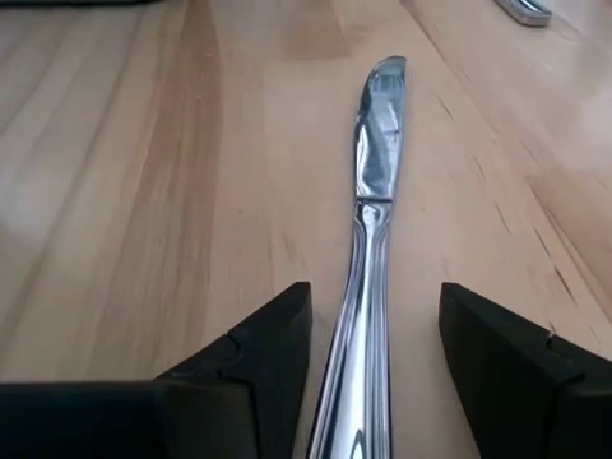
Operator: Distance of the spot at pixel (464, 258) from the lens? A rough figure will do. Reply in plain English.
Robot: About 111 millimeters.
Operator: how far away is the spot at pixel (267, 79) from the camera in this shot
A rough figure will do. Reply in plain English.
Robot: About 183 millimeters from the camera.
Operator: What's the range from the camera to the spot at pixel (541, 160)? A rough figure will do. Reply in plain English.
Robot: It's roughly 138 millimeters from the lens.
Operator: From where the camera is, is the spot at pixel (537, 213) the more distant one compared to the spot at pixel (534, 306)?
Robot: Yep
